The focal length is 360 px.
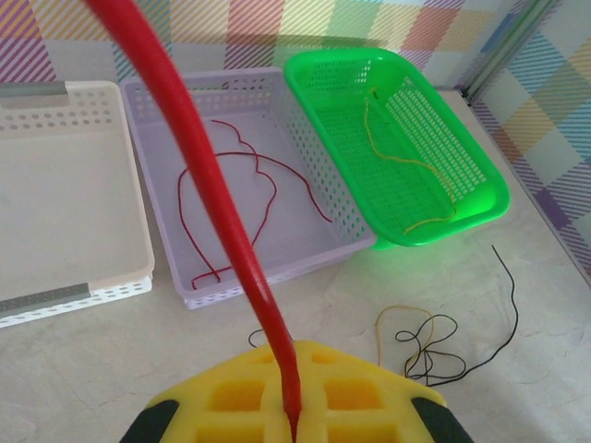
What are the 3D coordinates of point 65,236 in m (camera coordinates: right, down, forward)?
(-0.280, 0.017, 0.447)

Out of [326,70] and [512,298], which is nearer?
[512,298]

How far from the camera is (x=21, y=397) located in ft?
1.182

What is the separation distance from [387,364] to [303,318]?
123mm

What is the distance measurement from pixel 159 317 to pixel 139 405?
9.5 centimetres

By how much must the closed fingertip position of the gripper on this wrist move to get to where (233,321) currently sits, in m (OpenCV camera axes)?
(-0.071, 0.087, 0.354)

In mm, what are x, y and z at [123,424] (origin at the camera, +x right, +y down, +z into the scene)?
(-171, 207, 369)

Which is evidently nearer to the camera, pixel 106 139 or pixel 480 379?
pixel 480 379

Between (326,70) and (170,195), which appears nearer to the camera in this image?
(170,195)

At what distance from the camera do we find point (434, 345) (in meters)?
0.496

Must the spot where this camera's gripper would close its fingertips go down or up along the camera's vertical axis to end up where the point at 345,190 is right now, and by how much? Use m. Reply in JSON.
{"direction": "up", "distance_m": 0.079}

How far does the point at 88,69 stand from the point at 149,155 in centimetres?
18.1

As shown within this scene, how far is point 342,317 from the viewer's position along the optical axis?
484 millimetres

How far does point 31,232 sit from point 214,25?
0.397 metres

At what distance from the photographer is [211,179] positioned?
0.143 feet

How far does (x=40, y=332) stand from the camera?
39.2 centimetres

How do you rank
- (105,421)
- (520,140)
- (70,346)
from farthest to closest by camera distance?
(520,140), (70,346), (105,421)

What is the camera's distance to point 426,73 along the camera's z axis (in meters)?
0.799

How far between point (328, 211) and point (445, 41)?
47.4cm

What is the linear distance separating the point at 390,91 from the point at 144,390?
25.03 inches

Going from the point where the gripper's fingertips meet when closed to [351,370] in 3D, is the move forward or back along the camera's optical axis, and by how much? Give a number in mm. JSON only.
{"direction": "back", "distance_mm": 19}

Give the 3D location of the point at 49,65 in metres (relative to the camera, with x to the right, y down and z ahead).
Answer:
(-0.364, -0.237, 0.542)

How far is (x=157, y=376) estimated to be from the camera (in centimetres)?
39.8

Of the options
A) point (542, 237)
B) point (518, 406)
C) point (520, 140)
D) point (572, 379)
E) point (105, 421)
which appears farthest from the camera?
point (520, 140)

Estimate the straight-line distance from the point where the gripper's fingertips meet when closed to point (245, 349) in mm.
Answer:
366

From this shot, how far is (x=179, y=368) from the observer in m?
0.407

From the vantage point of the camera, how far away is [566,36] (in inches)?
26.83
